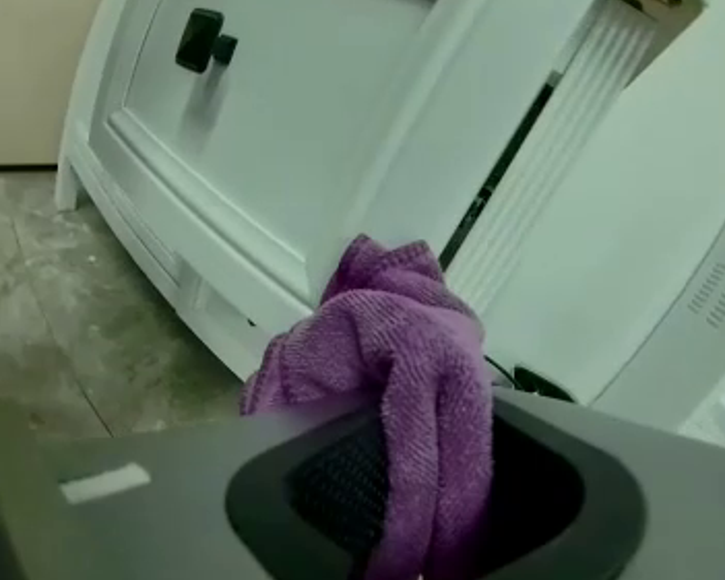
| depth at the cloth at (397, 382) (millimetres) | 86 |
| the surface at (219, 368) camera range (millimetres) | 631 |
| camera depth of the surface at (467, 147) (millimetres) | 99 |
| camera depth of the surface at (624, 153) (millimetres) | 474 |
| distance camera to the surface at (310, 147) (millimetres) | 131 |
